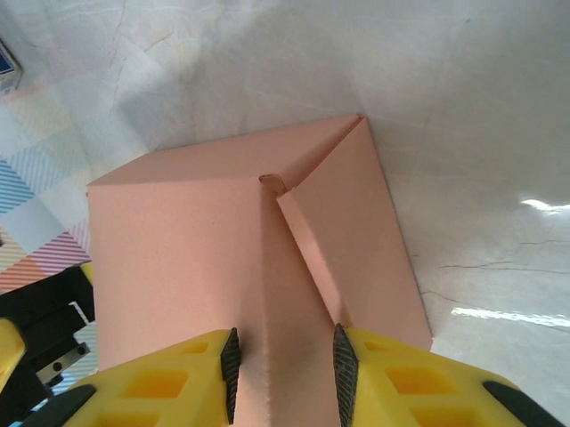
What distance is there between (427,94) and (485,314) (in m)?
0.078

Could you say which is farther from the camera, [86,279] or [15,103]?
[15,103]

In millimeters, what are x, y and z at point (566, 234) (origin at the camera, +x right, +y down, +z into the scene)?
(70, 5, 85)

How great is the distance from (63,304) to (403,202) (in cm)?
24.2

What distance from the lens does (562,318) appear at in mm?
100

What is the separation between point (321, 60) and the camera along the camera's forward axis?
0.325 ft

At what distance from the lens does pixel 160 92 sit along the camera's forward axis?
162 mm

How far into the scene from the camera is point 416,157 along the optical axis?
99mm

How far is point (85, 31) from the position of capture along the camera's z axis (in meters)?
0.173

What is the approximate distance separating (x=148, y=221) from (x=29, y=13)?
0.167 m

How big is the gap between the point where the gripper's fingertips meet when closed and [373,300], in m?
0.032

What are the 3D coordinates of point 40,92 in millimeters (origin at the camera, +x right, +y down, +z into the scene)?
(-189, -96, 272)

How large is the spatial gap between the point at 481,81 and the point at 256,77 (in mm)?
69

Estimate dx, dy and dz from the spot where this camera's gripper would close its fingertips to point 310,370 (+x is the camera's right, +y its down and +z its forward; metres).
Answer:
(0.007, 0.008, 0.002)

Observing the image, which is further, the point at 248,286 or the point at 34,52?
the point at 34,52

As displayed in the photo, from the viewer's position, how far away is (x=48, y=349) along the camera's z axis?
0.743 ft

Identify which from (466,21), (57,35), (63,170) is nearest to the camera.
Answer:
(466,21)

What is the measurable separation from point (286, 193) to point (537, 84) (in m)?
0.057

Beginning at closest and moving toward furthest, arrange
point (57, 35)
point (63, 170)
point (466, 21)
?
point (466, 21), point (57, 35), point (63, 170)

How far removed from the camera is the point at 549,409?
0.126 metres

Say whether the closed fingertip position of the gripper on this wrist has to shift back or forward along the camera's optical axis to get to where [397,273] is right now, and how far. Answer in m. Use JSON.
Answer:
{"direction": "forward", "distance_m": 0.025}

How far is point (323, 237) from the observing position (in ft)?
0.291

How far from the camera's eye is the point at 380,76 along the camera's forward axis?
9.1cm

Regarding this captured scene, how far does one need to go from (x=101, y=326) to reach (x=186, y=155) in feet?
0.327

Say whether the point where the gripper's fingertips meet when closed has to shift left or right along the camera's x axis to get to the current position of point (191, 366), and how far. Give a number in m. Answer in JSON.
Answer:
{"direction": "left", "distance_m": 0.019}

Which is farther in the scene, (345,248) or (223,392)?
(345,248)

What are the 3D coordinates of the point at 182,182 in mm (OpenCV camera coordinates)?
(-30, -10, 107)
